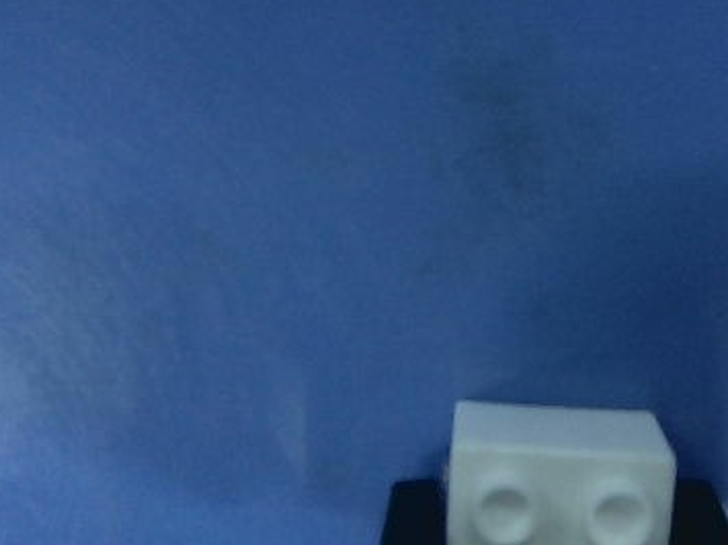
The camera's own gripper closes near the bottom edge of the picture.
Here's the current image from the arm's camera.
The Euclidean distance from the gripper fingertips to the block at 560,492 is 0.02 m.
